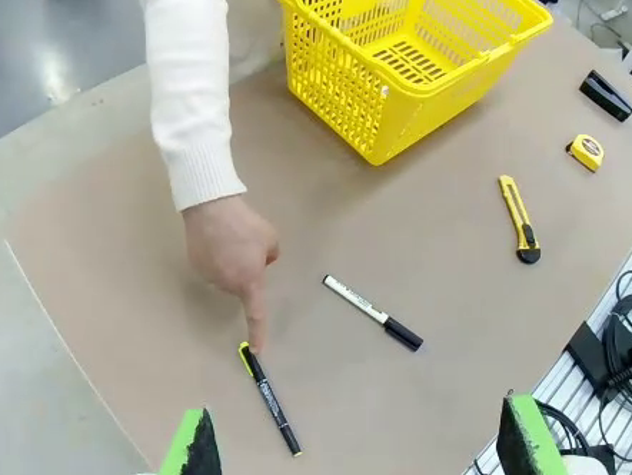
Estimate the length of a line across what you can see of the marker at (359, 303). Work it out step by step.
Real size ≈ 13.5 cm
Opposite edges: (325, 279), (419, 346)
Size in the image = √((419 - 325)² + (346 - 279)²) = 115 px
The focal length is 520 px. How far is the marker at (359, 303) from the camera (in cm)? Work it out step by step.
Depth = focal length × real size / size in the image = 520 × 13.5 / 115 = 61.0 cm
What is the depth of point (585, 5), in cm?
317.0
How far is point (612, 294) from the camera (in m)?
0.88
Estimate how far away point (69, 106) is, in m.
1.73
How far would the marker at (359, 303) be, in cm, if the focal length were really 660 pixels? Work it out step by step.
Depth = focal length × real size / size in the image = 660 × 13.5 / 115 = 77.5 cm
